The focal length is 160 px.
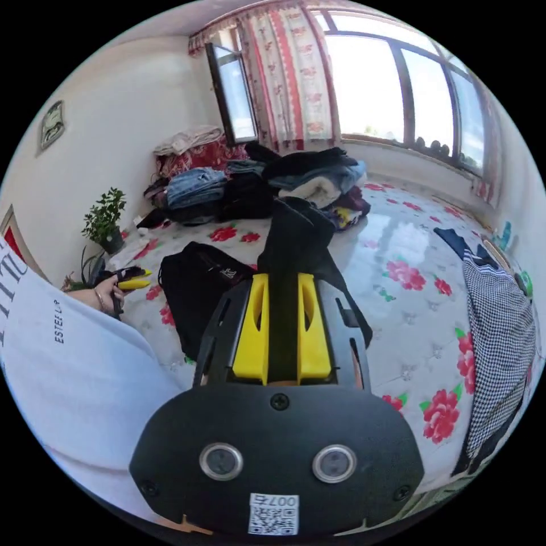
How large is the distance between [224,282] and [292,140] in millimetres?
1609

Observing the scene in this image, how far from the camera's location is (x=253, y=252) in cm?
54.7

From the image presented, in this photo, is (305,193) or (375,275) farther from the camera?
(305,193)

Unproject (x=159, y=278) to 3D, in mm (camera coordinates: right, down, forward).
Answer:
(-428, 4, 522)

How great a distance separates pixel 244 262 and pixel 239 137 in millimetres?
1629

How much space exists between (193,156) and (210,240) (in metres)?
1.035

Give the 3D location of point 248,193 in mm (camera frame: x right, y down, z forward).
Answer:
(-106, -373, 655)

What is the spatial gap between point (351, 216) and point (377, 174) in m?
1.164

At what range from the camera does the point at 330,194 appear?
445 mm

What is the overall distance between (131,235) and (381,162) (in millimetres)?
2229

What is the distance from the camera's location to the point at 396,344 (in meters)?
0.262

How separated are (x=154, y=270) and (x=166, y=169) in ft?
3.640

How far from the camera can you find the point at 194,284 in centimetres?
42.8

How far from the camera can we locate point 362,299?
0.354 m

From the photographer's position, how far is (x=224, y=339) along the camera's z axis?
0.072 meters

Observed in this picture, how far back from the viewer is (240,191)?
0.660 m

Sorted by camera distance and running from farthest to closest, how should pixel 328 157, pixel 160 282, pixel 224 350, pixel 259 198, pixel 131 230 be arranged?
pixel 131 230 → pixel 259 198 → pixel 160 282 → pixel 328 157 → pixel 224 350

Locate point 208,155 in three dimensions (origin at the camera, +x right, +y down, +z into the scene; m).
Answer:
(-0.579, -1.106, 1.140)

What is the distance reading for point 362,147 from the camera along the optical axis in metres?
0.995

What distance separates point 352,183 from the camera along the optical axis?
0.404 m

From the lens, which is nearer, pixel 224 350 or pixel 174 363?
pixel 224 350

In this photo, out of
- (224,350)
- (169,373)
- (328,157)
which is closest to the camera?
(224,350)

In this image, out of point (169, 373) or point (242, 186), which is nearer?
point (169, 373)
